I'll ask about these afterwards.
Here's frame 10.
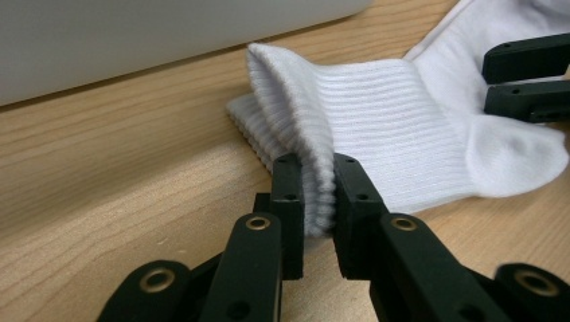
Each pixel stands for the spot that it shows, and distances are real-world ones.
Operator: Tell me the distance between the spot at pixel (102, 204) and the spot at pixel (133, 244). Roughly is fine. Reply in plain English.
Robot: The estimated distance from the spot at pixel (133, 244) to the spot at pixel (102, 204) is 24 millimetres.
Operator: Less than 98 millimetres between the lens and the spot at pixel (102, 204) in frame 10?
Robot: No.
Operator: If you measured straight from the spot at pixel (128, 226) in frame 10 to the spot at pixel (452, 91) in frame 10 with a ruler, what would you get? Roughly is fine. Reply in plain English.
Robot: distance from the spot at pixel (128, 226) in frame 10 to the spot at pixel (452, 91) in frame 10 is roughly 238 millimetres
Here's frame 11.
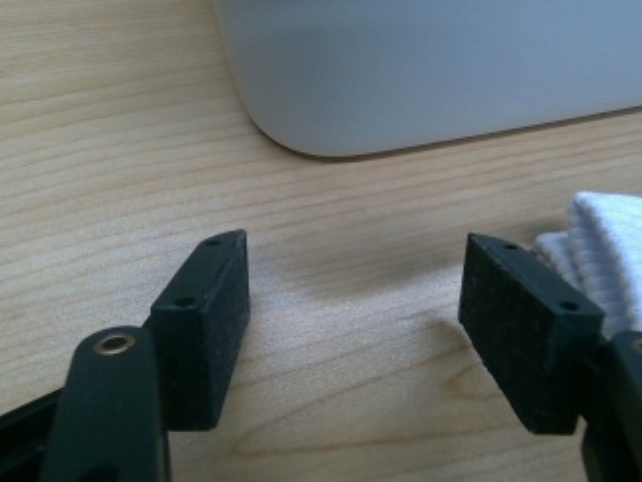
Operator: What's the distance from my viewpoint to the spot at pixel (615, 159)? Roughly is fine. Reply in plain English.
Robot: The z-distance from the camera to the spot at pixel (615, 159) is 198 millimetres.
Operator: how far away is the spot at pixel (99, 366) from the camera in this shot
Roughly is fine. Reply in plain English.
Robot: Relative to the camera, the spot at pixel (99, 366) sits at a depth of 62 millimetres.
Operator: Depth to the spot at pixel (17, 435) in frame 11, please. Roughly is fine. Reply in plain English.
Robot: The range from the camera to the spot at pixel (17, 435) in frame 11 is 65 millimetres.
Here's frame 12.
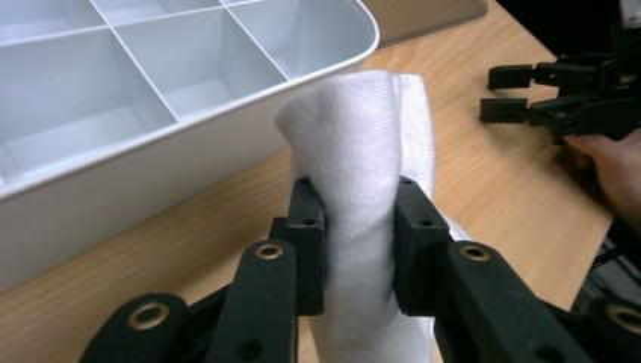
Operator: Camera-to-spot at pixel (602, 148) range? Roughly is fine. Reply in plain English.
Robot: The z-distance from the camera to the spot at pixel (602, 148) is 340 millimetres.
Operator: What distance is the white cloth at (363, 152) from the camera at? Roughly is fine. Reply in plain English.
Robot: The camera sees the white cloth at (363, 152) at a depth of 87 millimetres.
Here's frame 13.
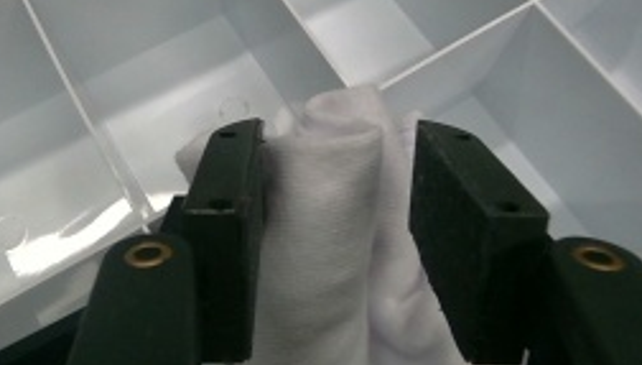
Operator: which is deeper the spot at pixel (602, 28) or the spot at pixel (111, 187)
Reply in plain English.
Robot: Of the spot at pixel (602, 28) and the spot at pixel (111, 187), the one sitting further away is the spot at pixel (602, 28).
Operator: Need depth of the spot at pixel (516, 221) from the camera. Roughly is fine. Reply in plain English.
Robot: The spot at pixel (516, 221) lies at roughly 75 millimetres from the camera.
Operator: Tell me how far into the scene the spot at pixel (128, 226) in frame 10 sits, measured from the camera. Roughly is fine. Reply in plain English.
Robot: The spot at pixel (128, 226) in frame 10 appears at a camera distance of 133 millimetres.
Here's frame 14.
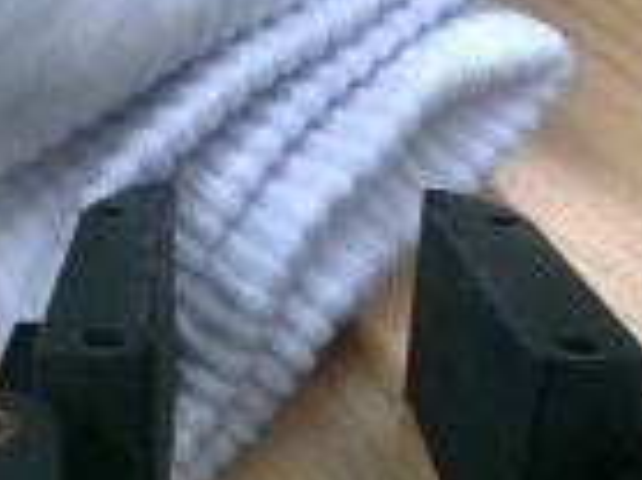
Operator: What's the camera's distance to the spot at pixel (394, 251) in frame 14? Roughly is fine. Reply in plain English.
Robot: The estimated depth of the spot at pixel (394, 251) in frame 14 from the camera is 109 millimetres.
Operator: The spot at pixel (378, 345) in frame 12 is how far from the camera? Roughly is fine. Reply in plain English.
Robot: The spot at pixel (378, 345) in frame 12 lies at roughly 93 millimetres from the camera.
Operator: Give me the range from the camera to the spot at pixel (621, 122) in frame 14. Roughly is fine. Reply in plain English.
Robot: The camera sees the spot at pixel (621, 122) in frame 14 at a depth of 135 millimetres.
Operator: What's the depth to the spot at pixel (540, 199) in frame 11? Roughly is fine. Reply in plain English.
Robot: Along the camera's viewing axis, the spot at pixel (540, 199) in frame 11 is 185 millimetres out.
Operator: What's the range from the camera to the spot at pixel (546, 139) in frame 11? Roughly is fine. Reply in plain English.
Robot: The spot at pixel (546, 139) in frame 11 is at a depth of 203 millimetres.
